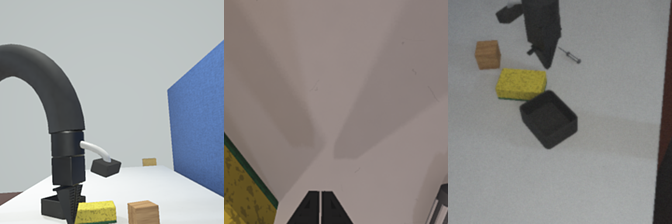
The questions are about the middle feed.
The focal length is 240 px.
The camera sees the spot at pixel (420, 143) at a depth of 13.4 centimetres.
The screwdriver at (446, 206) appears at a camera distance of 13.4 centimetres.
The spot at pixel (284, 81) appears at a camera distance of 11.8 centimetres.
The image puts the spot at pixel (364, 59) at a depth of 11.7 centimetres.
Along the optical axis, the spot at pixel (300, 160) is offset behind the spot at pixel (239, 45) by 2.2 centimetres.
